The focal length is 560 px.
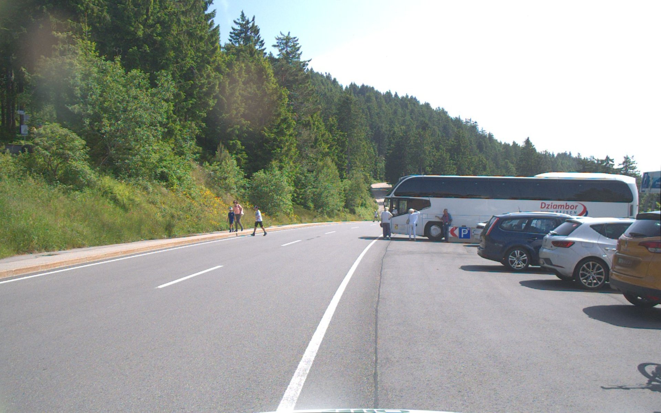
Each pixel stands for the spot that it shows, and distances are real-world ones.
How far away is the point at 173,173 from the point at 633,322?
1168 inches

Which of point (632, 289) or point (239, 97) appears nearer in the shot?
point (632, 289)

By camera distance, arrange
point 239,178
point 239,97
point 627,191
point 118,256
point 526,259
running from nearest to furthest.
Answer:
1. point 526,259
2. point 118,256
3. point 627,191
4. point 239,178
5. point 239,97

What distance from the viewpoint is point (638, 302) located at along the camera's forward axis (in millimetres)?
9436

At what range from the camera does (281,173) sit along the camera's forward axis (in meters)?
55.6

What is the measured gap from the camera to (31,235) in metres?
16.9

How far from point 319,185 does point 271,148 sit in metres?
14.4

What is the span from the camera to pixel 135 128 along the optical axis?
26673mm

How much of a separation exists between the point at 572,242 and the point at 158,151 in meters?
27.5

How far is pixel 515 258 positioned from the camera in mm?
14694

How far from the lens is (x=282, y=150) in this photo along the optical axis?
57.5 meters

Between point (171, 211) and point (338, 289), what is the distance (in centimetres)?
2149

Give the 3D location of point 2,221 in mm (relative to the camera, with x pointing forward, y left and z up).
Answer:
(16531, 9919, -533)

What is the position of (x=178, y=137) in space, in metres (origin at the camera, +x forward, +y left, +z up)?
(36.10, 10.24, 4.04)

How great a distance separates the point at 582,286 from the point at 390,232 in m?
18.2

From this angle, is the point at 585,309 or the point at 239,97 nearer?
the point at 585,309

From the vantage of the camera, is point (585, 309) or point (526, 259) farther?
point (526, 259)

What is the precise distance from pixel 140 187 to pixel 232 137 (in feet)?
80.6

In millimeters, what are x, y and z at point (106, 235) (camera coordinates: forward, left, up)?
(20808, 8588, -1157)

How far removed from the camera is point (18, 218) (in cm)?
1718

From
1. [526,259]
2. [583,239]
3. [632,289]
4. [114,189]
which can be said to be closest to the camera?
[632,289]

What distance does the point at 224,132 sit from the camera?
53.4 metres

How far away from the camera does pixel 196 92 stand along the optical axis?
155 ft
